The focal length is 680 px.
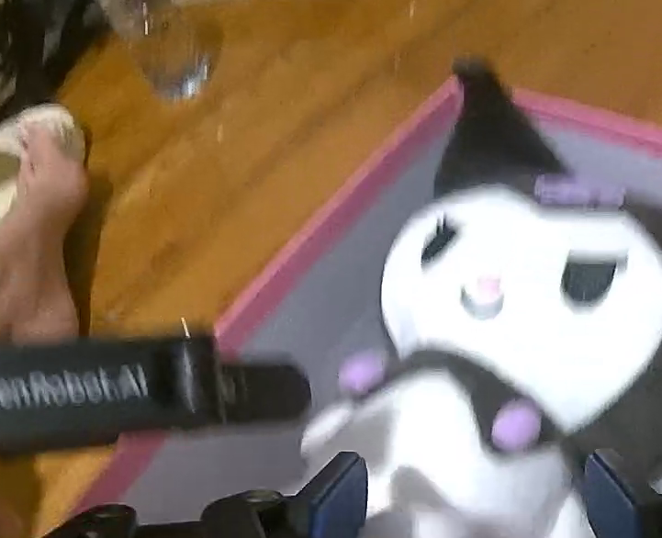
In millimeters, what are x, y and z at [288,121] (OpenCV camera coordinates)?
(-35, -115, 537)

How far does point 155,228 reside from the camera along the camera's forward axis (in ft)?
1.695

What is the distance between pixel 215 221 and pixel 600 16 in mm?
331

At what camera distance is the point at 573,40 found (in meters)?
0.476

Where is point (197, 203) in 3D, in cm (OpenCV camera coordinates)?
(-10.1, -4.9, 51.3)

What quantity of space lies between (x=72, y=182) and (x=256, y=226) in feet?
0.574

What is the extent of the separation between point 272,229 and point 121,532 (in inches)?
14.94

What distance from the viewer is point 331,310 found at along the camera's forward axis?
0.277 metres

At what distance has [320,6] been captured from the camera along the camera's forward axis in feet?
2.161

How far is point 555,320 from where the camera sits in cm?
20.3

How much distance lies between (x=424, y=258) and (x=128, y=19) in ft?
1.521

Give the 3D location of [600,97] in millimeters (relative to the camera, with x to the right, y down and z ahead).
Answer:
(174, -117, 425)

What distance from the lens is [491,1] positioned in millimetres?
553

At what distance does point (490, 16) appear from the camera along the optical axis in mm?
538

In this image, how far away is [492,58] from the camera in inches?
19.53

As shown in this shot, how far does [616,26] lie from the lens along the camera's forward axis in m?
0.471
